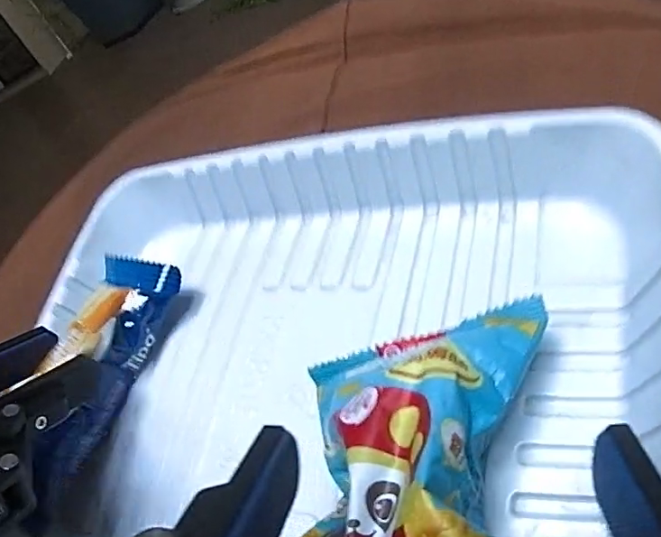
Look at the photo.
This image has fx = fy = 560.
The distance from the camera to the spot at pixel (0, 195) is 198 centimetres.
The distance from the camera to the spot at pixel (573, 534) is 13 centimetres.
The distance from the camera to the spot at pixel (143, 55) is 200 centimetres.
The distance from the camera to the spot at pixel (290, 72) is 33 centimetres.
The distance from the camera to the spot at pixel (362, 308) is 21 centimetres.
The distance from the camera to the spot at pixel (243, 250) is 25 centimetres.
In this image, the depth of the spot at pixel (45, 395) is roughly 20 centimetres.
